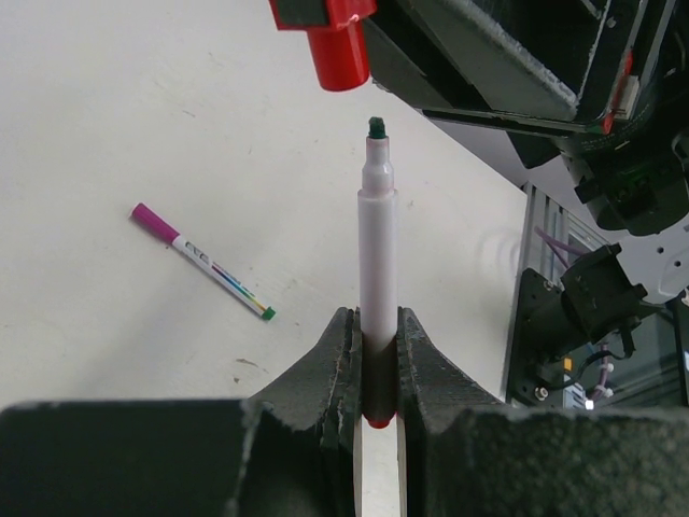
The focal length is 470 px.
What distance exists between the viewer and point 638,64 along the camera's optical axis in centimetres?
10.4

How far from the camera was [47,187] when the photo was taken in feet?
1.208

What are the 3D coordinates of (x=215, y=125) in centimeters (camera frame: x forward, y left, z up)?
(48.7, 12.9, 13.4)

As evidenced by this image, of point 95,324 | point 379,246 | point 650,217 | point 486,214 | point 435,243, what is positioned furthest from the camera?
point 486,214

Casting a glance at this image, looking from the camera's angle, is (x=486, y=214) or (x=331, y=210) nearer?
(x=331, y=210)

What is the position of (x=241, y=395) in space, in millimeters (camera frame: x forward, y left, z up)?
(346, 74, -100)

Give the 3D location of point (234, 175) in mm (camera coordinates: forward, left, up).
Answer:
(461, 105, 80)

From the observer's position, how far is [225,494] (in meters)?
0.034

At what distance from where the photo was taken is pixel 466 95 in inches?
4.09

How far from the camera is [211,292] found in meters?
0.381

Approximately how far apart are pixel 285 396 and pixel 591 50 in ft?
0.318

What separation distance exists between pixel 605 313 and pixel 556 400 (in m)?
0.119

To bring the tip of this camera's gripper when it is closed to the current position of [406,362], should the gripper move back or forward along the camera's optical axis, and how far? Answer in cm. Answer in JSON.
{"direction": "back", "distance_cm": 4.9}

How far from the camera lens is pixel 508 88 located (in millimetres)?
94

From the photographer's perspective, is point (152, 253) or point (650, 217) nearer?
point (650, 217)

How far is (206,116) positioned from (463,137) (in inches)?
15.95

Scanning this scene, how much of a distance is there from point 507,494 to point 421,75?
0.090m

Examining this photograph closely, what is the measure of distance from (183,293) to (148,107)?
0.200 m

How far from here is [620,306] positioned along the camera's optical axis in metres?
0.417

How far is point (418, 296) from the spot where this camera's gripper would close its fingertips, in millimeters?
341

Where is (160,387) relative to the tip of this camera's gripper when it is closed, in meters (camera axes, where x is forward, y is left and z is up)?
(0.177, 0.135, -0.067)

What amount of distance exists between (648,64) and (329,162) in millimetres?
445

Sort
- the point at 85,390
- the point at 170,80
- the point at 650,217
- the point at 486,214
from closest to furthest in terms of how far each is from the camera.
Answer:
the point at 650,217 < the point at 85,390 < the point at 170,80 < the point at 486,214

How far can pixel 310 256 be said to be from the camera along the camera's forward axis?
44.8 cm

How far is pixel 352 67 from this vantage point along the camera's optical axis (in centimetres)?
7.4

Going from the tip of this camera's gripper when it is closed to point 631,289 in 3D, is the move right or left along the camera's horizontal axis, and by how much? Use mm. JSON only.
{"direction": "right", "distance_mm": 256}
